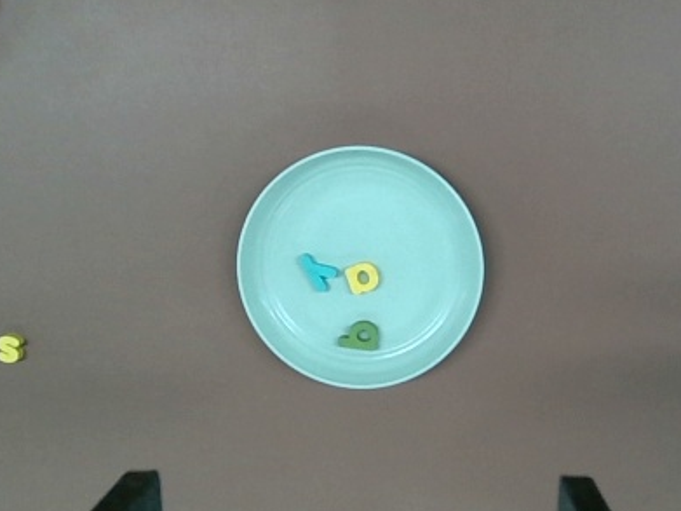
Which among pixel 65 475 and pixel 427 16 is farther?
pixel 65 475

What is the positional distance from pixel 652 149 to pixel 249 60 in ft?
1.086

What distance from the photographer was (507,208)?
0.541 m

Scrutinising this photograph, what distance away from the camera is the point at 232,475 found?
2.042 ft

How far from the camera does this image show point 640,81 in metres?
0.507

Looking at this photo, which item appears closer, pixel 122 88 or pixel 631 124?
pixel 631 124

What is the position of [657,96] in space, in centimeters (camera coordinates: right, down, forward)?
(25.0, -12.6, 50.7)

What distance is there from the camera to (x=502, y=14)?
51.4cm

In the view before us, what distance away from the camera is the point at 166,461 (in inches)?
24.77

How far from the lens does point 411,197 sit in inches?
21.42

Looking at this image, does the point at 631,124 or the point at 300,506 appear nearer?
the point at 631,124

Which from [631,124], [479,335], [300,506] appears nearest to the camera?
[631,124]

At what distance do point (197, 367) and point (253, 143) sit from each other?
0.202m

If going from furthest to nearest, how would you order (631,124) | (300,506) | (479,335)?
(300,506) > (479,335) > (631,124)

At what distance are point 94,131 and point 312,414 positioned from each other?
0.991 ft

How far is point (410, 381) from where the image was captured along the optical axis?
1.905 ft

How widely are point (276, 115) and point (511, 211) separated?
0.207 m

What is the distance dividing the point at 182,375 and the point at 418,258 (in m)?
0.234

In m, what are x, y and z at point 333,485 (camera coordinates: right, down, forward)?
(-0.005, 0.206, 0.610)

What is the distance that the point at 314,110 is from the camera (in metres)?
0.550

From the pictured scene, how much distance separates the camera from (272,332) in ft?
1.876

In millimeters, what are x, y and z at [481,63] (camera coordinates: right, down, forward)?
(112, -152, 523)

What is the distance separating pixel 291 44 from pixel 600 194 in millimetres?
276
